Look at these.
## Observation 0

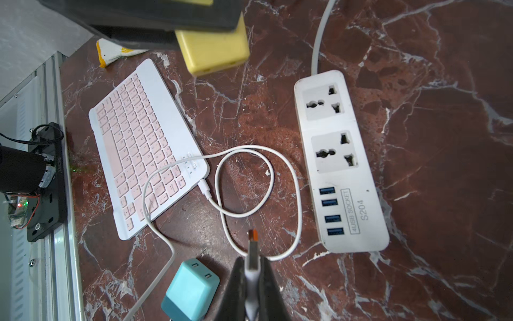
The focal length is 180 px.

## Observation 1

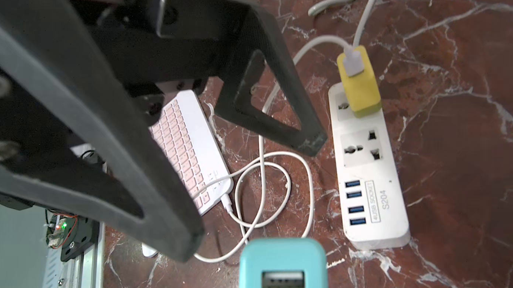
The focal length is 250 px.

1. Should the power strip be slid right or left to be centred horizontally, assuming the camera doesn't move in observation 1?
left
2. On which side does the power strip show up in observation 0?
right
